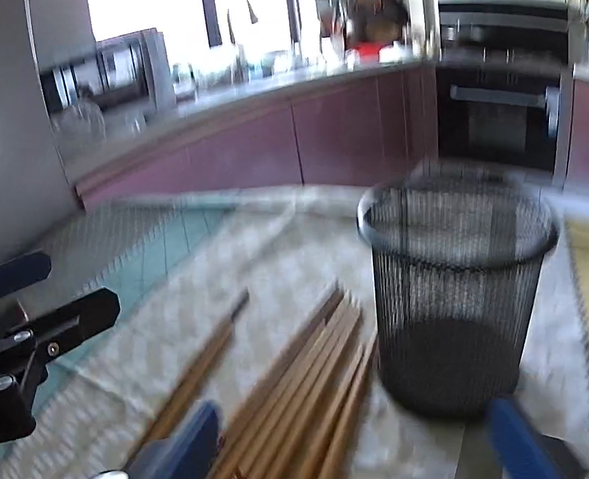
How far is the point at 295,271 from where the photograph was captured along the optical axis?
12.52 inches

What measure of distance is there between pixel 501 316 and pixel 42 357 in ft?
0.584

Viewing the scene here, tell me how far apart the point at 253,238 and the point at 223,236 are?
4.0 centimetres

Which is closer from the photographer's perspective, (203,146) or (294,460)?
(294,460)

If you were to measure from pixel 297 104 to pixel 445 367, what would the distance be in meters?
1.164

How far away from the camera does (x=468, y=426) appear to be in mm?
162

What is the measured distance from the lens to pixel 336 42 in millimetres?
2192

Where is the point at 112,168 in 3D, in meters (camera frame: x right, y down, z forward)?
(-0.364, -0.151, 0.712)

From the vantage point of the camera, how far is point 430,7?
231.8cm

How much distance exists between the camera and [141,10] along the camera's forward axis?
4.378ft

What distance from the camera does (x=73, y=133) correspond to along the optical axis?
25.12 inches

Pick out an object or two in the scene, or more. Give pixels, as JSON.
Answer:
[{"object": "black mesh cup", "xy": [456, 300]}]

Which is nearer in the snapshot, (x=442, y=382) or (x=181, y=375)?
(x=442, y=382)

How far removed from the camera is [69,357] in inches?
10.81

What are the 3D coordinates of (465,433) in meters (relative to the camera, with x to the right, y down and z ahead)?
(0.082, 0.093, 0.159)

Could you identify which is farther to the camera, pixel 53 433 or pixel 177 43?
pixel 177 43

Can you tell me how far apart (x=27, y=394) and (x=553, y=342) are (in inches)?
10.42

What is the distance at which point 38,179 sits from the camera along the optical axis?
514 mm
